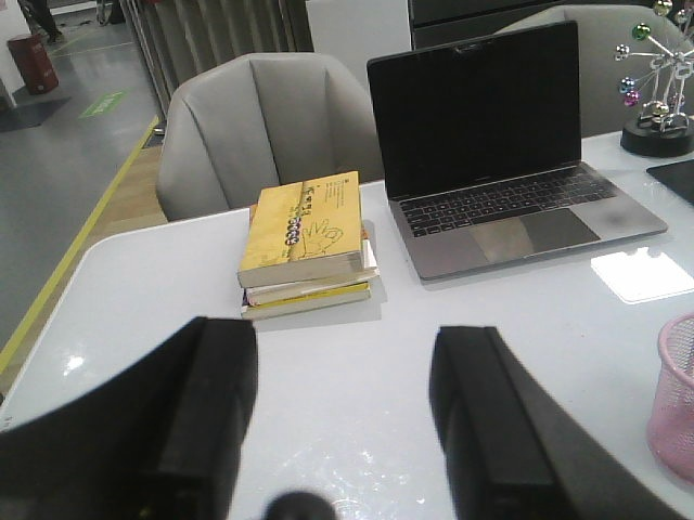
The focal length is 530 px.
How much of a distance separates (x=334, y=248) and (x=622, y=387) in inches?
12.27

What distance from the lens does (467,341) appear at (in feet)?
0.34

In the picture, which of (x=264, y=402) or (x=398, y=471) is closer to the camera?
(x=398, y=471)

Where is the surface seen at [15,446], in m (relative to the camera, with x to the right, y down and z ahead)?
(-0.042, 0.027, 0.068)

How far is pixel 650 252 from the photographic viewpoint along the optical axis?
614mm

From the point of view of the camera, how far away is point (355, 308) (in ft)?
2.02

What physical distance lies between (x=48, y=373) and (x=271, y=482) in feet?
1.07

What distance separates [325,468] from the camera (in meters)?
0.44

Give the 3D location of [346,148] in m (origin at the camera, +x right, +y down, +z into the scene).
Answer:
(-0.003, -0.179, 1.094)

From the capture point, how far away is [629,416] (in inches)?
17.33

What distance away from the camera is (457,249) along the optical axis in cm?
66.3

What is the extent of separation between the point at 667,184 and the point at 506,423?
2.535ft

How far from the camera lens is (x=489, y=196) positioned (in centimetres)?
76.1

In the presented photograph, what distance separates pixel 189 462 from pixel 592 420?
1.462 ft

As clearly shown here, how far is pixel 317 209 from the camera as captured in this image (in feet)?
2.28

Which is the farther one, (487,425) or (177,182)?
(177,182)

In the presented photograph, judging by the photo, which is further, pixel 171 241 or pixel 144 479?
pixel 171 241

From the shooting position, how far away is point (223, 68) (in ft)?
3.60

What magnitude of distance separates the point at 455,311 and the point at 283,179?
0.67 metres

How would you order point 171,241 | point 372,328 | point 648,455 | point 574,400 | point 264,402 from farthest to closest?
point 171,241, point 372,328, point 264,402, point 574,400, point 648,455

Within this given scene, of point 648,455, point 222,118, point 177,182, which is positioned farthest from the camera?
point 222,118

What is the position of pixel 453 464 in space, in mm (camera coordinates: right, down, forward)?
(18, 39, 91)

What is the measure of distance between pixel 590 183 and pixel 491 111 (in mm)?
171
